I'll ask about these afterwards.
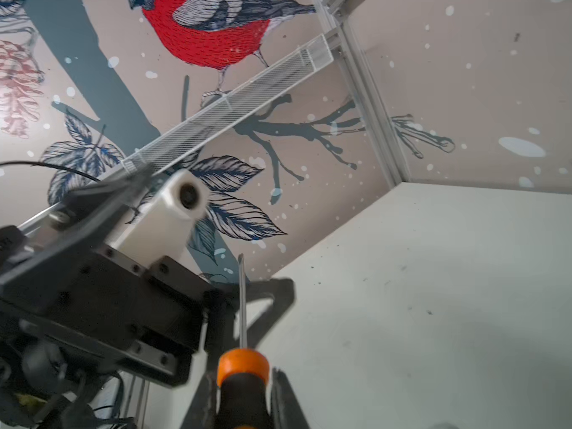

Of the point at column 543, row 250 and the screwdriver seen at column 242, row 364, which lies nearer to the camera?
The screwdriver seen at column 242, row 364
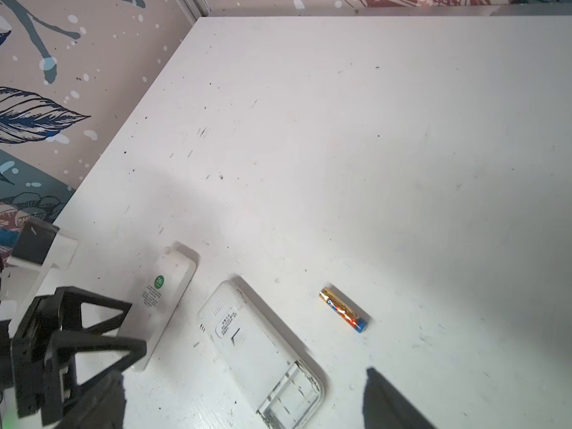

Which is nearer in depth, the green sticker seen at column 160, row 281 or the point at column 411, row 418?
The point at column 411, row 418
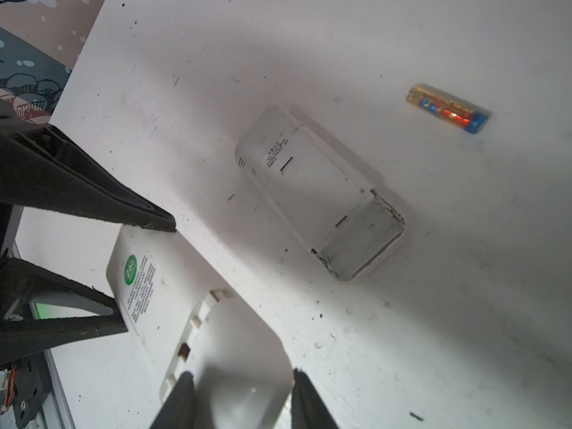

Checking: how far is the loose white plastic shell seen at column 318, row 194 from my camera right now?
0.187 m
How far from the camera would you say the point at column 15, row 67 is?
0.427 m
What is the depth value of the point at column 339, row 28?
0.227 m
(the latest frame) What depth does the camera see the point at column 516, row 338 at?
0.149 m
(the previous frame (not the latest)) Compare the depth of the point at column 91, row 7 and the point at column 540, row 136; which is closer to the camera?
The point at column 540, row 136
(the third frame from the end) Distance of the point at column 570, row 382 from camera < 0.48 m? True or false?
True
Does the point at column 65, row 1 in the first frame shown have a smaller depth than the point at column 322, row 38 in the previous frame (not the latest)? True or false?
False
